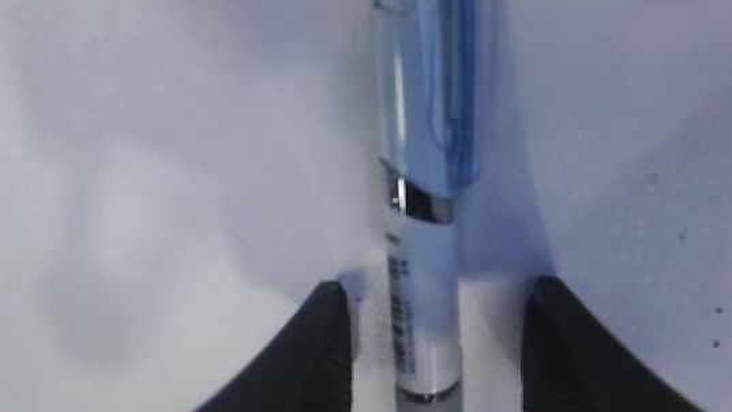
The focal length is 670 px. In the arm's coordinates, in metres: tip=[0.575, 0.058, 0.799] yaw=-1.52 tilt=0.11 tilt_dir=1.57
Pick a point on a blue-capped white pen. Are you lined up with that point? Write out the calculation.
Blue-capped white pen: at (424, 130)
Spot straight below the gripper: (432, 298)
Error right in the image ≈ -0.001 m
Error up in the image ≈ 0.035 m
Image right, in the arm's axes = (cos(yaw), sin(yaw)) = (cos(-1.52), sin(-1.52)) = (0.051, -0.999)
Image up, in the arm's axes = (-sin(yaw), cos(yaw)) = (0.999, 0.051)
Move = error right × image right + error up × image up = -0.001 × (0.051, -0.999) + 0.035 × (0.999, 0.051) = (0.035, 0.003) m
New position = tip + move = (0.575, 0.058) + (0.035, 0.003) = (0.610, 0.061) m
Distance to move = √(0.035² + 0.003²) = 0.035 m
Lined up (within 0.02 m)? 0.035 ≥ 0.02, so no
